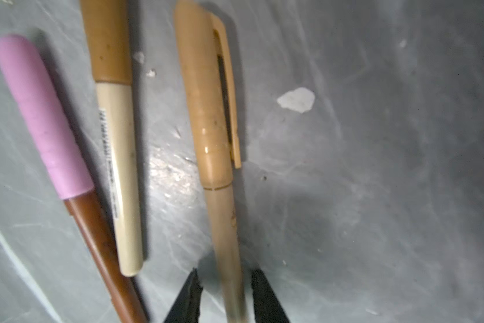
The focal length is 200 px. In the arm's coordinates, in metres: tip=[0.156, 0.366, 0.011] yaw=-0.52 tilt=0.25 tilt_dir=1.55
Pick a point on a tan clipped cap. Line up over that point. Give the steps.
Tan clipped cap: at (205, 105)
Where the gripper would land: (223, 279)
Error right in the image ≈ -0.005 m
Error up in the image ≈ 0.075 m
Image right, in the arm's axes = (cos(yaw), sin(yaw)) = (cos(-0.52), sin(-0.52)) = (0.868, -0.497)
Image up, in the arm's axes = (-sin(yaw), cos(yaw)) = (0.497, 0.868)
Move = error right × image right + error up × image up = -0.005 × (0.868, -0.497) + 0.075 × (0.497, 0.868) = (0.033, 0.068) m
Target = tip + move = (0.156, 0.366) + (0.033, 0.068) = (0.189, 0.434) m
Length of the move = √(0.033² + 0.068²) = 0.076 m
Lined up already (within 0.02 m)? 0.076 ≥ 0.02, so no
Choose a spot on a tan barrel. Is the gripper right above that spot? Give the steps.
Tan barrel: at (227, 256)
Where the gripper would land: (223, 279)
Error right in the image ≈ 0.003 m
Error up in the image ≈ 0.020 m
Image right, in the arm's axes = (cos(yaw), sin(yaw)) = (cos(-0.52), sin(-0.52)) = (0.868, -0.497)
Image up, in the arm's axes = (-sin(yaw), cos(yaw)) = (0.497, 0.868)
Move = error right × image right + error up × image up = 0.003 × (0.868, -0.497) + 0.020 × (0.497, 0.868) = (0.013, 0.016) m
Target = tip + move = (0.156, 0.366) + (0.013, 0.016) = (0.169, 0.382) m
Length of the move = √(0.013² + 0.016²) = 0.021 m
Lined up (within 0.02 m)? 0.021 ≥ 0.02, so no
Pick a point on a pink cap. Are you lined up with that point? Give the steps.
Pink cap: at (41, 121)
Where the gripper would land: (223, 279)
Error right in the image ≈ -0.070 m
Error up in the image ≈ 0.070 m
Image right, in the arm's axes = (cos(yaw), sin(yaw)) = (cos(-0.52), sin(-0.52)) = (0.868, -0.497)
Image up, in the arm's axes = (-sin(yaw), cos(yaw)) = (0.497, 0.868)
Move = error right × image right + error up × image up = -0.070 × (0.868, -0.497) + 0.070 × (0.497, 0.868) = (-0.026, 0.096) m
Target = tip + move = (0.156, 0.366) + (-0.026, 0.096) = (0.130, 0.462) m
Length of the move = √((-0.026)² + 0.096²) = 0.099 m
Lined up (within 0.02 m)? 0.099 ≥ 0.02, so no
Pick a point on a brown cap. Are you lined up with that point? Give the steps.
Brown cap: at (108, 42)
Where the gripper would land: (223, 279)
Error right in the image ≈ -0.039 m
Error up in the image ≈ 0.094 m
Image right, in the arm's axes = (cos(yaw), sin(yaw)) = (cos(-0.52), sin(-0.52)) = (0.868, -0.497)
Image up, in the arm's axes = (-sin(yaw), cos(yaw)) = (0.497, 0.868)
Move = error right × image right + error up × image up = -0.039 × (0.868, -0.497) + 0.094 × (0.497, 0.868) = (0.013, 0.101) m
Target = tip + move = (0.156, 0.366) + (0.013, 0.101) = (0.169, 0.467) m
Length of the move = √(0.013² + 0.101²) = 0.102 m
Lined up (within 0.02 m)? 0.102 ≥ 0.02, so no
